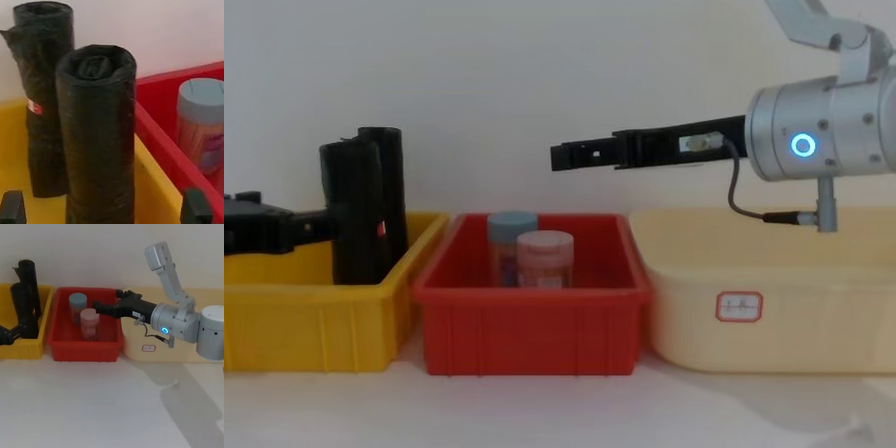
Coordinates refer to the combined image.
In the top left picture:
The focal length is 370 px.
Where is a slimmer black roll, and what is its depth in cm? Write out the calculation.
Pixel: (38, 98)
Edges: (35, 2), (35, 196)
Span in the image = 196 - 2 = 194 px
Actual span: about 16.8 cm
Distance = focal length * actual span / span in the image = 370 * 16.8 / 194 = 32.0 cm
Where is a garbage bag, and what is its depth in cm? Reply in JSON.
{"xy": [98, 163], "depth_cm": 20.5}
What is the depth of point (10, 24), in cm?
30.7
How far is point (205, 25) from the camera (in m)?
0.371
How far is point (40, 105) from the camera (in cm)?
29.7
